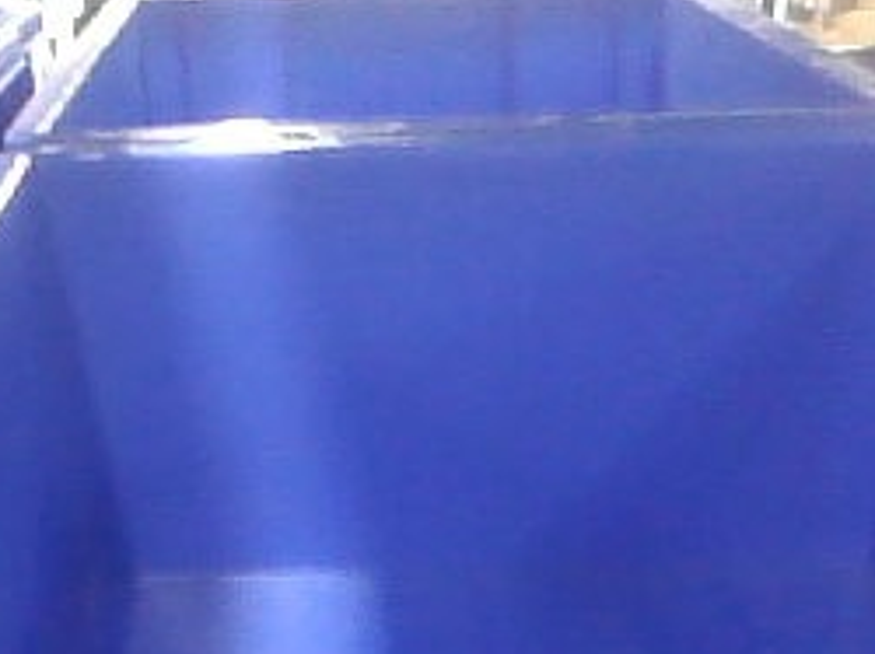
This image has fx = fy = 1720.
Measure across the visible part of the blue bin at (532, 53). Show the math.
Physical size ≈ 34.2 cm
Opposite edges: (58, 72), (810, 43)
Size in the image = sqrt((810 - 58)^2 + (72 - 43)^2) = 753 px
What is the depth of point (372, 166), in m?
0.617
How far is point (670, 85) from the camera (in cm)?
100.9
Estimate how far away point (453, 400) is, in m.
0.648
